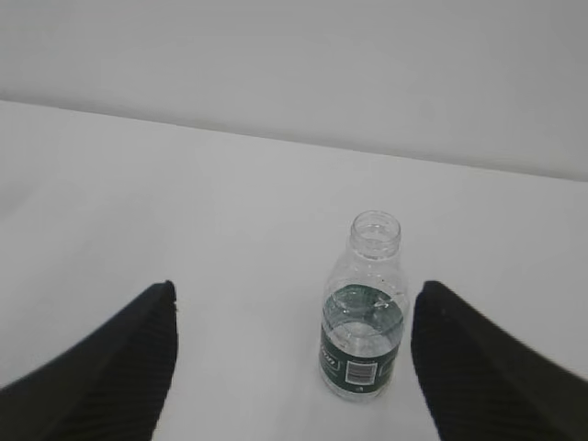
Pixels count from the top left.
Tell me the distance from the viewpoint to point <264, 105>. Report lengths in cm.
62.1 centimetres
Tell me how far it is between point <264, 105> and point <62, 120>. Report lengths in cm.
31.7 centimetres
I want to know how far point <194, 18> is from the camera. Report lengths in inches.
22.3 inches
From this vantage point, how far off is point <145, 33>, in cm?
59.8 centimetres
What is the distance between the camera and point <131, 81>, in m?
0.654 metres
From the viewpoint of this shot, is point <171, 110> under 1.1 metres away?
Yes
